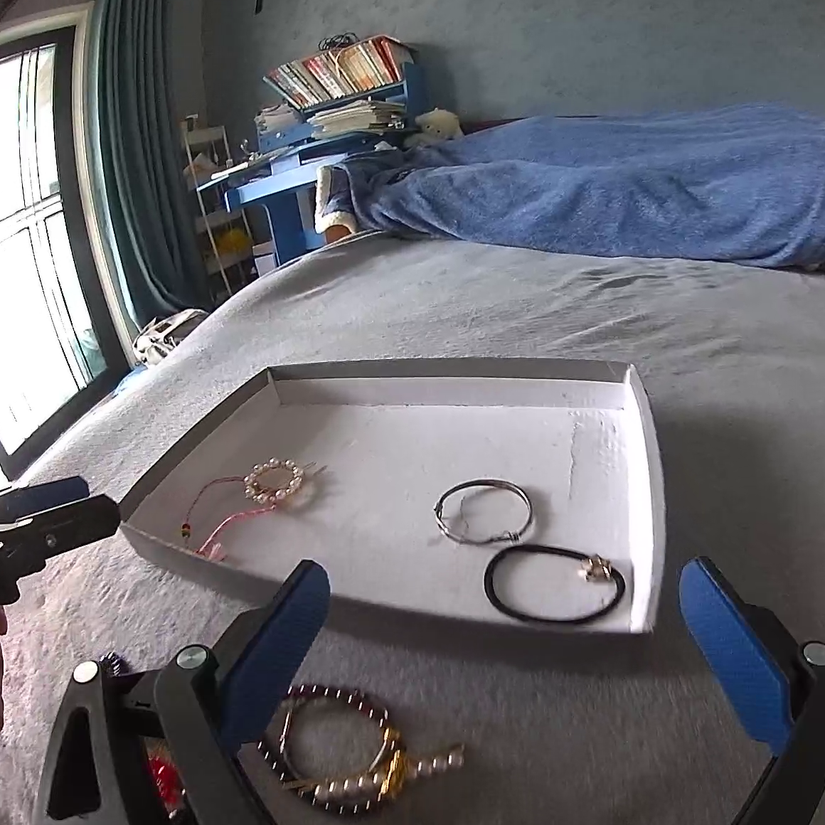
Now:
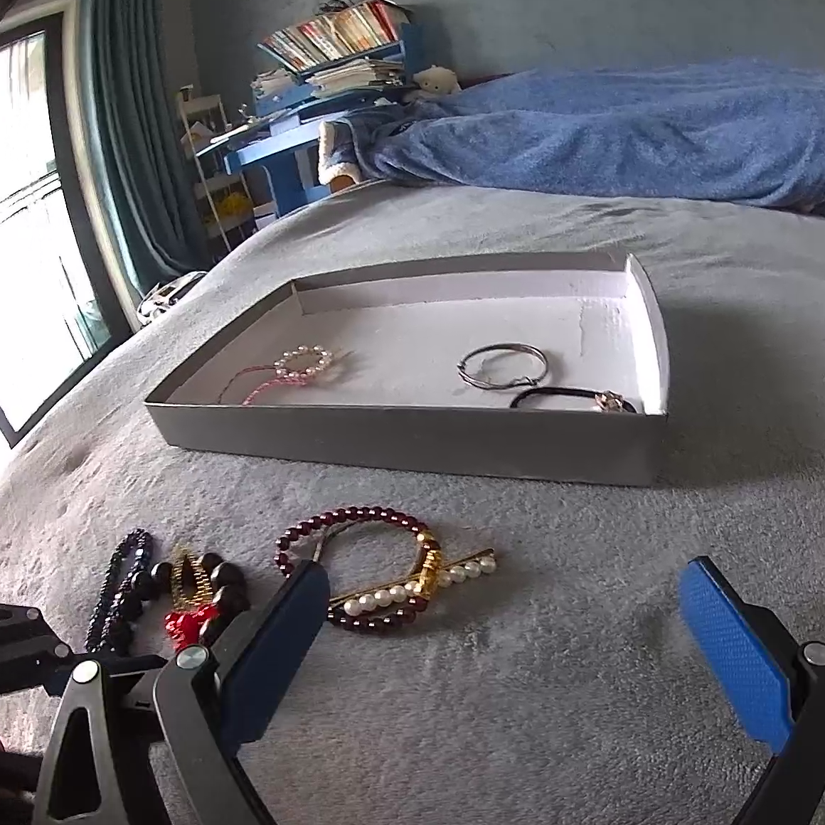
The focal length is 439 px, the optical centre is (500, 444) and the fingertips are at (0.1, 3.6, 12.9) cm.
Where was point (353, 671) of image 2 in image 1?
out of view
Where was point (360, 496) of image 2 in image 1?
[328, 667]
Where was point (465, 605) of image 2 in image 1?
[431, 800]
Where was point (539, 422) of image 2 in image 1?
[513, 633]
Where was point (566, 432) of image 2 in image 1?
[542, 644]
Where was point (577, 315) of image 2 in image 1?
[568, 438]
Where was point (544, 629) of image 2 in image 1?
out of view
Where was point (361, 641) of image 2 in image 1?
[332, 823]
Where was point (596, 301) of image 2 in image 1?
[590, 416]
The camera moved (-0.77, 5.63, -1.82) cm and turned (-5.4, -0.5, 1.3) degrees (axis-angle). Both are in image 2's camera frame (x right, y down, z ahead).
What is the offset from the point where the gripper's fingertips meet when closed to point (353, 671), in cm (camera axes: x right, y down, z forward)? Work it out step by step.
In image 1: out of view, so can't triangulate
Depth by eye ~ 12.3 cm
Right of the camera ~ -4.8 cm
Down from the camera ~ 7.4 cm
Offset = (right, down, depth) - fingertips = (-4.8, 7.4, 12.3) - (0.1, 3.6, 12.9) = (-4.9, 3.8, -0.6) cm
Between the fingers? no
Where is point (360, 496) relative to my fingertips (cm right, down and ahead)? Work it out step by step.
In image 1: (328, 667)
Lens distortion: too large to triangulate
Depth by eye ~ 18.3 cm
Right of the camera ~ -6.0 cm
Down from the camera ~ 2.3 cm
Offset = (right, down, depth) - fingertips = (-6.0, 2.3, 18.3) - (0.1, 3.6, 12.9) = (-6.1, -1.3, 5.4) cm
Between the fingers? no
